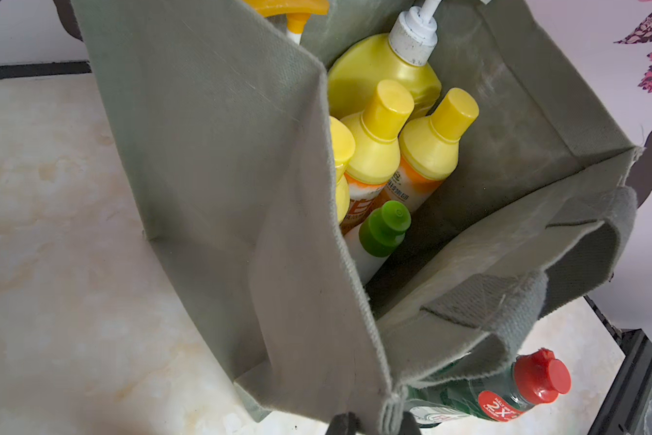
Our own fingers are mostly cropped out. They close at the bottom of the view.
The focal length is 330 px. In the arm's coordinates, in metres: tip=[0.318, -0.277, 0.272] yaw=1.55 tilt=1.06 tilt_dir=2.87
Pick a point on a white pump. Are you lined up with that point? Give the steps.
White pump: pixel (412, 38)
Spot straight below the gripper: (369, 433)
Gap right in the picture ≈ 0.040 m
Gap up in the picture ≈ 0.245 m
Picture right, in the arm's axes = (cos(yaw), sin(yaw)) = (cos(1.55), sin(1.55)) = (0.021, 1.000)
Picture up, in the arm's axes = (-sin(yaw), cos(yaw)) = (-1.000, 0.021)
Move = gap right × picture right + gap up × picture up = 0.040 × (0.021, 1.000) + 0.245 × (-1.000, 0.021) = (-0.244, 0.045) m
Goal = tip + move = (0.318, -0.277) + (-0.244, 0.045) = (0.074, -0.232) m
Distance to move = √((-0.244)² + 0.045²) = 0.248 m
Lined up (within 0.02 m)? 0.248 ≥ 0.02, so no
